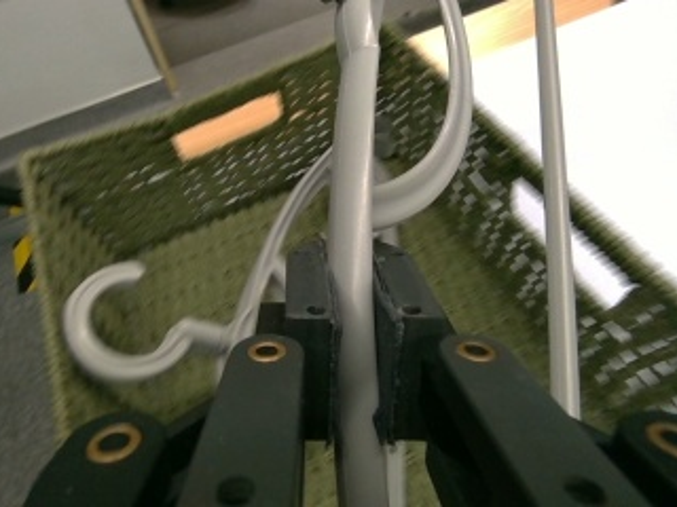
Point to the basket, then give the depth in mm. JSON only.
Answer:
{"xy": [136, 191], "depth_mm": 319}

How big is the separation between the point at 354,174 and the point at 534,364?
0.810ft

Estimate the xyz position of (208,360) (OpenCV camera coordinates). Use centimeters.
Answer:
(-8.9, 7.3, 30.8)

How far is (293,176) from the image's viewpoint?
386mm

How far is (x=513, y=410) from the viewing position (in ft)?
0.201

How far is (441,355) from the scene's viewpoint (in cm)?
7.3

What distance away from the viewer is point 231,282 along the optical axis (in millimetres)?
339

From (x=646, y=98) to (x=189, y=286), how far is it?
0.428 meters

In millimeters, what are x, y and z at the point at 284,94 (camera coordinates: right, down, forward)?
(-38, -112, 321)

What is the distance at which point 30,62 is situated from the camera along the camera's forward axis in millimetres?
1152

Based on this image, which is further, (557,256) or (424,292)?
(557,256)

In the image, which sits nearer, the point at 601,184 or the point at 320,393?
the point at 320,393

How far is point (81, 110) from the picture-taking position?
131.4cm

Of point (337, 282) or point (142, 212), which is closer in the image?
point (337, 282)

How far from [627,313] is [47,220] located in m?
0.307

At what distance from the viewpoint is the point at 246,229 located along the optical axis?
1.192 feet

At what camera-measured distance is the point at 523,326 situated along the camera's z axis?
1.023 ft

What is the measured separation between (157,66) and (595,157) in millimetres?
1308
